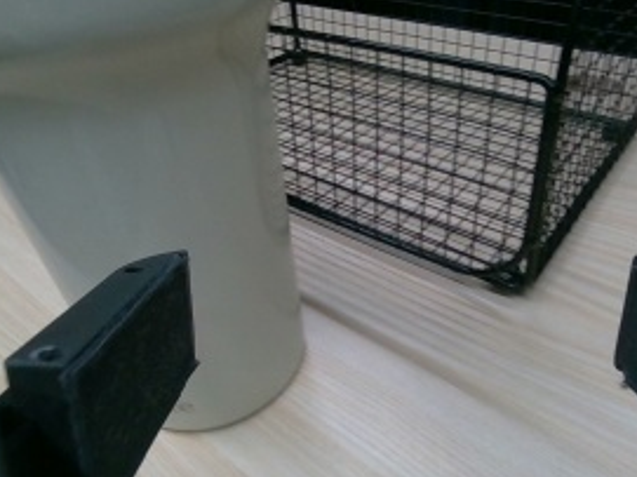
The camera is separated from pixel (x=316, y=414) by 19 cm.
The scene depth at pixel (x=480, y=339) is 21 cm.
Measured in 3D, the distance from pixel (x=492, y=393) to pixel (x=635, y=198) is 17 cm.
